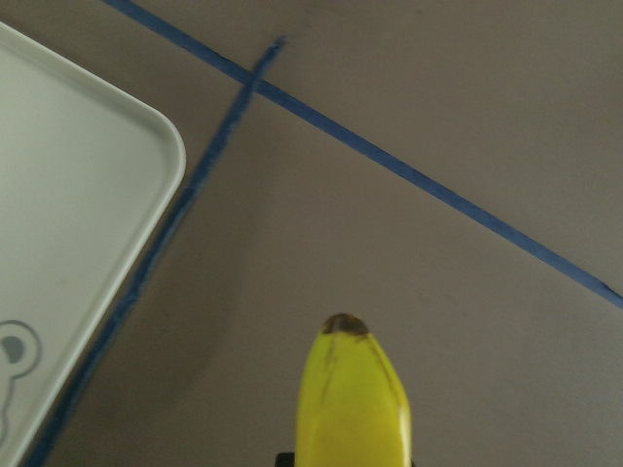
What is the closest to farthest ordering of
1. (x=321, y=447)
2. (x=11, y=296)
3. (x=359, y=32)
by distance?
1. (x=321, y=447)
2. (x=11, y=296)
3. (x=359, y=32)

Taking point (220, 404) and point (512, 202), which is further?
point (512, 202)

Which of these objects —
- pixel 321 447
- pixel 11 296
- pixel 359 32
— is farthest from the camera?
pixel 359 32

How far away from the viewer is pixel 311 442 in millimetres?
139

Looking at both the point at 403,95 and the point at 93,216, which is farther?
the point at 403,95

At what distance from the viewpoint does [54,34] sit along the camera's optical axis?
1.023 feet

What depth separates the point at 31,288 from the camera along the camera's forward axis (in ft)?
0.965

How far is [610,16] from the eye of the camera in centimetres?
34.3

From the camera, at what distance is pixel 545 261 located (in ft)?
1.051

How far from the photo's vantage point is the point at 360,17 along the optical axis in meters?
0.329

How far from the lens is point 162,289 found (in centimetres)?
30.0

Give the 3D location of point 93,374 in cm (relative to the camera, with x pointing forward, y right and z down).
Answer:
(29.2, -14.1, 8.9)

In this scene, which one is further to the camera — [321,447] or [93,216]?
[93,216]

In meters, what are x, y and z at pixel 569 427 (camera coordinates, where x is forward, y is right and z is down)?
(0.310, 0.177, 0.132)

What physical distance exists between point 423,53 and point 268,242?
0.584ft

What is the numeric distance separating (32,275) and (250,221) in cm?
14.6

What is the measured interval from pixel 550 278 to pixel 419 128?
0.462 feet

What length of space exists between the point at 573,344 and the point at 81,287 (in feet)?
1.106

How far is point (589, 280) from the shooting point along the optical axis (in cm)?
32.1

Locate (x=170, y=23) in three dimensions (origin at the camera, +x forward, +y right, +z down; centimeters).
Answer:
(31.9, -9.9, -15.0)

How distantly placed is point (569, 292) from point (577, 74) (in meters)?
0.162

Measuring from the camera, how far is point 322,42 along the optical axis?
32.5cm

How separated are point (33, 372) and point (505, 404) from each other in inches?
12.30
